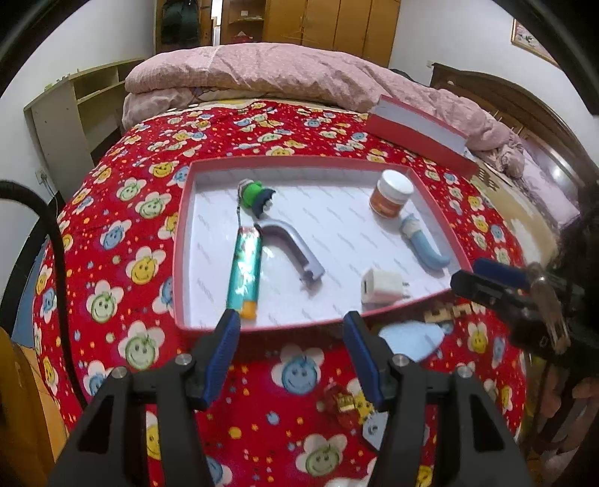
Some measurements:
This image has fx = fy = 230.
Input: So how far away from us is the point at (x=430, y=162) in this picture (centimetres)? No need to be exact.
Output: Roughly 40cm from the viewpoint.
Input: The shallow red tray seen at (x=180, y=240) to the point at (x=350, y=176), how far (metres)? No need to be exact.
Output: Around 0.21m, point to point.
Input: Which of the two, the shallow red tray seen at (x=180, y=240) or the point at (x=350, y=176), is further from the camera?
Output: My answer is the point at (x=350, y=176).
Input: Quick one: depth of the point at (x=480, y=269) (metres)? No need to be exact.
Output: About 0.16m from the camera.
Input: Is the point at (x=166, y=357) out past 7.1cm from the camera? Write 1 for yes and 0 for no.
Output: 1
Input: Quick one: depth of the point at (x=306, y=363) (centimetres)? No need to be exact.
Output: It's about 16cm away.
